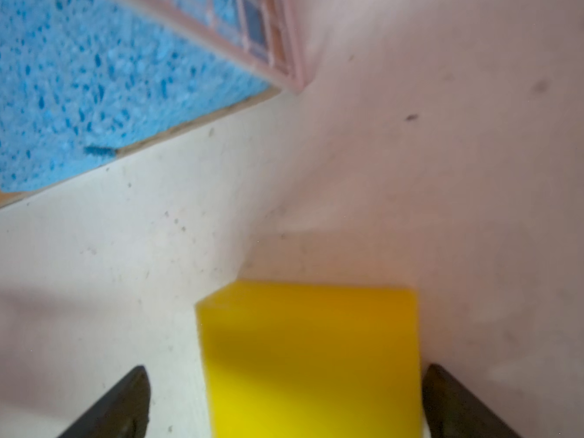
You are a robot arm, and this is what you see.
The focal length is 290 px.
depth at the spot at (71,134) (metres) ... 0.11
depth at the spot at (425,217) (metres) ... 0.09
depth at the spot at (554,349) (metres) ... 0.08
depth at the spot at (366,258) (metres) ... 0.10
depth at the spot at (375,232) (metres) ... 0.10
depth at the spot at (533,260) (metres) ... 0.08
